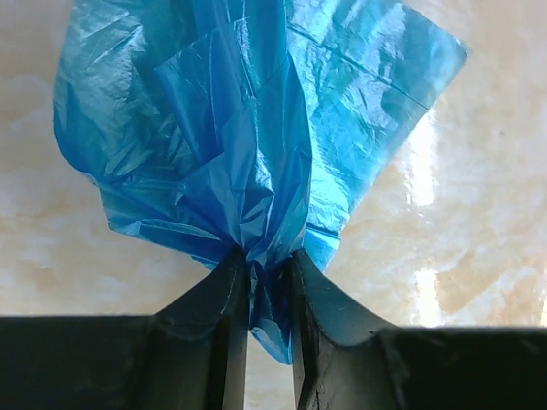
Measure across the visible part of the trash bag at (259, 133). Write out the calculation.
Actual size ≈ 11.2 cm
Endpoints: (70, 24), (363, 193)
Apparent size = √((363 − 70)² + (193 − 24)²) = 338 px
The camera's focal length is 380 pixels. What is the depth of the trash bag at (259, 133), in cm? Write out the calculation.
Distance = focal length × actual size / apparent size = 380 × 11.2 / 338 = 12.6 cm
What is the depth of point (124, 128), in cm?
12.5
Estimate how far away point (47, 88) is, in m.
0.120
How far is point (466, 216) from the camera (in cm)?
15.8
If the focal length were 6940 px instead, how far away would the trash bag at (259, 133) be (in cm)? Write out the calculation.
Distance = focal length × actual size / apparent size = 6940 × 11.2 / 338 = 230.0 cm
